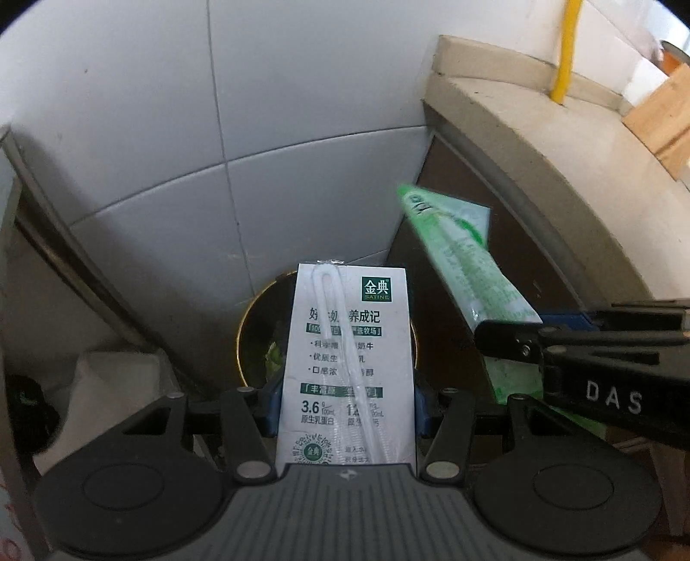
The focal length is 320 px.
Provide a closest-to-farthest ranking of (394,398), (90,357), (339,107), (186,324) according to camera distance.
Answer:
(394,398) → (339,107) → (90,357) → (186,324)

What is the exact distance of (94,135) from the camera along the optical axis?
16.4 cm

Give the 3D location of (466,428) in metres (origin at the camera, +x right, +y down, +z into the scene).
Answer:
(0.032, 0.035, 0.076)

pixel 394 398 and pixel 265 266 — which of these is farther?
pixel 265 266

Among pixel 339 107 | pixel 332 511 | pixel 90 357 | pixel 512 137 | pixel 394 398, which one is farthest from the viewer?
pixel 90 357

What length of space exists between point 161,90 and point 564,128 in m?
0.368

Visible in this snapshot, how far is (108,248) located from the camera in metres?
0.256

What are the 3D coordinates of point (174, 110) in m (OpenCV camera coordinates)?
(-0.132, -0.144, 0.190)

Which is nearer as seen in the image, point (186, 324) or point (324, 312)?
point (324, 312)

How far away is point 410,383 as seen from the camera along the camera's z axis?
0.116m

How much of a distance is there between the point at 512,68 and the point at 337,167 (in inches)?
9.62

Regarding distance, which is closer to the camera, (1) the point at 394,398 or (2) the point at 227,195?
(1) the point at 394,398

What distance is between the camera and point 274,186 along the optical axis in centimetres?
31.1

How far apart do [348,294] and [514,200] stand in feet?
0.715

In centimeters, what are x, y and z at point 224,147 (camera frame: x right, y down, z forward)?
(-10.7, -13.1, 24.4)

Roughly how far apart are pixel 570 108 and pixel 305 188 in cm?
37.5

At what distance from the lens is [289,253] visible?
0.418m

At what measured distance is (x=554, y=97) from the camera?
11.28 inches

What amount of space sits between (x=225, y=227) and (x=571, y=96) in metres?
0.538

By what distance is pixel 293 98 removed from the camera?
0.233 m

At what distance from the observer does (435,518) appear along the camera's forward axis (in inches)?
1.85

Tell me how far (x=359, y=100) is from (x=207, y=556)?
0.324 metres

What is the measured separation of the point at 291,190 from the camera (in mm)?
328
